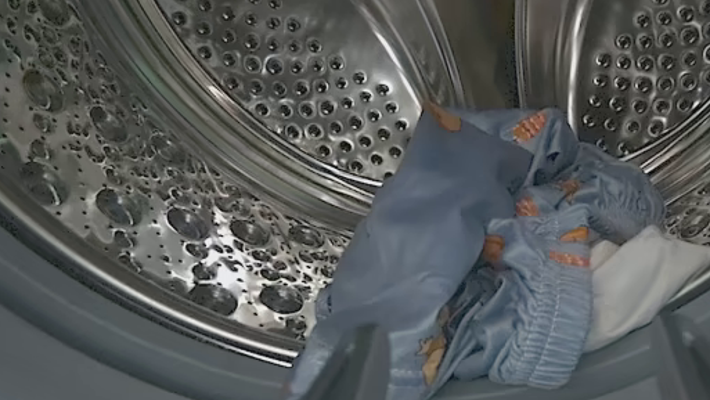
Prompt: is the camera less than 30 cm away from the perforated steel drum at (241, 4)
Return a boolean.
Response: false

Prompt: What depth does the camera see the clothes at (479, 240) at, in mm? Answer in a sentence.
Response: In this image, the depth of the clothes at (479, 240) is roughly 236 mm.

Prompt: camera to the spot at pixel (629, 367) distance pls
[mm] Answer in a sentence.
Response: The spot at pixel (629, 367) appears at a camera distance of 209 mm.

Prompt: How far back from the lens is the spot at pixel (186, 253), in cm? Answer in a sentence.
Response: In camera coordinates, the spot at pixel (186, 253) has a depth of 44.7 cm.

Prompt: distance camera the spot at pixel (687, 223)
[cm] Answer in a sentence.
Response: From the viewpoint of this photo, the spot at pixel (687, 223) is 42.4 cm away.

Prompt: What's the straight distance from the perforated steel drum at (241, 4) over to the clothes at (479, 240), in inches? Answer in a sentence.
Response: As the crow flies, the perforated steel drum at (241, 4) to the clothes at (479, 240) is 13.7 in.

